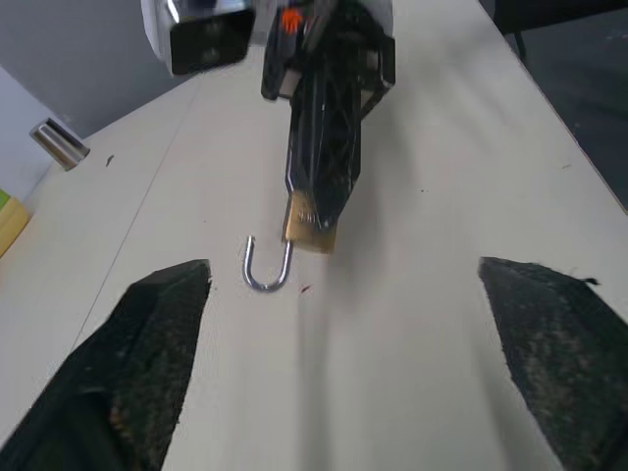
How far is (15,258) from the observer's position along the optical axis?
1.705ft

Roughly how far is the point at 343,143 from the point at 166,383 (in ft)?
0.38

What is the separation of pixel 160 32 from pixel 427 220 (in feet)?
0.52

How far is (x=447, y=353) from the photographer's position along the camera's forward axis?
0.16 meters

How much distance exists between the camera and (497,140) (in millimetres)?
225

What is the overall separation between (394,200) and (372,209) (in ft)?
0.05

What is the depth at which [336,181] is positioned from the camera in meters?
0.15

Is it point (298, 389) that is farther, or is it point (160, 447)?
point (298, 389)

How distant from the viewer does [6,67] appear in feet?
2.04

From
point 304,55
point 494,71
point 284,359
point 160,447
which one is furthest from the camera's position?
point 494,71

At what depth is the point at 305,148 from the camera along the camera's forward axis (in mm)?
161

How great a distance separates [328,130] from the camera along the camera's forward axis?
0.16m

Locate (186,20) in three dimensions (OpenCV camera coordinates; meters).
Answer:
(-0.050, -0.085, 0.148)

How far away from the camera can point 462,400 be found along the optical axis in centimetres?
15.0

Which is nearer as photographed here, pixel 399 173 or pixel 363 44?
pixel 363 44

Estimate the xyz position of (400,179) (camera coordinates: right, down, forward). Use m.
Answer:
(0.054, -0.037, 0.243)

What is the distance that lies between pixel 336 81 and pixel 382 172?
0.10m

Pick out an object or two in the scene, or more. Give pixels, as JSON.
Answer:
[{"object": "silver shackle", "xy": [268, 275]}]
